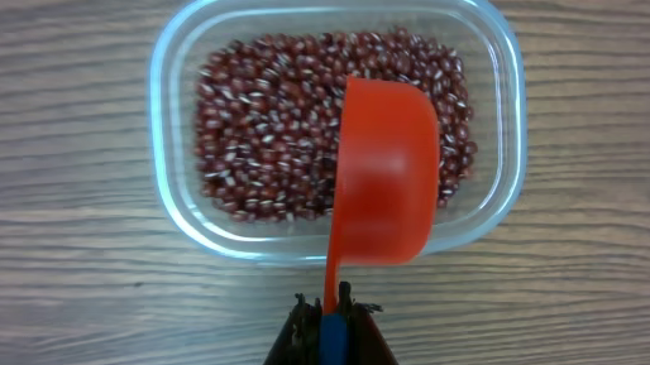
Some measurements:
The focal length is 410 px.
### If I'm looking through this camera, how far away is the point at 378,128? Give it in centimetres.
10.5 cm

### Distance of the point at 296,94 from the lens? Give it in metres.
0.196 m

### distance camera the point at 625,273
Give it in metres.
0.259 m

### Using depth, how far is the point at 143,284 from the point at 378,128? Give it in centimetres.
19.5 cm

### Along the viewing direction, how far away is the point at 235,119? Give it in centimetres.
19.2 cm

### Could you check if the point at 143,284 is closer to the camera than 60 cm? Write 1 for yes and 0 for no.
1

